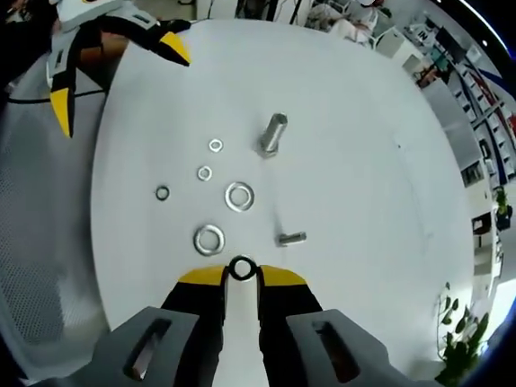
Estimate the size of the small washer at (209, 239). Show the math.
Real size ≈ 3.5 cm
Edge pixels: (209, 224), (209, 255)
Apparent size = 255 − 224 = 31 px
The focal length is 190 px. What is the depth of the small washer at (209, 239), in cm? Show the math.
Depth = focal length × real size ÷ apparent size = 190 × 3.5 ÷ 31 = 21.5 cm
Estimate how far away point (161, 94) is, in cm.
27.3
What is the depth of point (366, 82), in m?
0.376
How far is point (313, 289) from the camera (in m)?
0.197
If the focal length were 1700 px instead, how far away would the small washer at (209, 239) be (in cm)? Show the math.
Depth = focal length × real size ÷ apparent size = 1700 × 3.5 ÷ 31 = 191.9 cm
